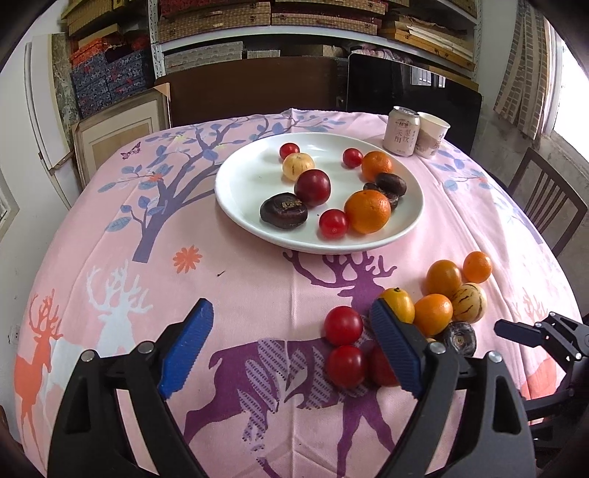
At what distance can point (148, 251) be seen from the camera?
0.217 metres

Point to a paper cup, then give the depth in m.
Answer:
(432, 134), 0.338 m

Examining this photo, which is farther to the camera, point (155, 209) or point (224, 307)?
point (155, 209)

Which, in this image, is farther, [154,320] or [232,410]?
[154,320]

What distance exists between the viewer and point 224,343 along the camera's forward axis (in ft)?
0.524

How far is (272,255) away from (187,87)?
3.506ft

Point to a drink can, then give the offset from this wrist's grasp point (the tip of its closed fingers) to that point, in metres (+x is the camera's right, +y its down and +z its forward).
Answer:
[400,131], offset (0.200, -0.239, 0.214)

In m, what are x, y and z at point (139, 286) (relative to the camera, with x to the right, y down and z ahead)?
(-0.153, 0.044, 0.187)

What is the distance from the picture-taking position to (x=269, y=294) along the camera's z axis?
0.620 feet

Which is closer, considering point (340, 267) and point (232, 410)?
point (232, 410)

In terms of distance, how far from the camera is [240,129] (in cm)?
42.8

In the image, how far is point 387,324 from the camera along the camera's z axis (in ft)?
0.301

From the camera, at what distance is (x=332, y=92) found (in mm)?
936

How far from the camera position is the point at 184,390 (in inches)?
5.16

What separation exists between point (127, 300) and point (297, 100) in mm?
1092

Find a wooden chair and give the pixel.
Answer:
[544, 206]

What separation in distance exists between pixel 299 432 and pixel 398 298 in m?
0.122

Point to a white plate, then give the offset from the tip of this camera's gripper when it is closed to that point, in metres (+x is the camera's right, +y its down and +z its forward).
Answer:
(250, 177), offset (-0.055, -0.123, 0.164)

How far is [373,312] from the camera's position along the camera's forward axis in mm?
110

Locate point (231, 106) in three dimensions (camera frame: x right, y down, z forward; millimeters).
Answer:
(-285, -653, 917)

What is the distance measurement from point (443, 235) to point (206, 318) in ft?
0.906
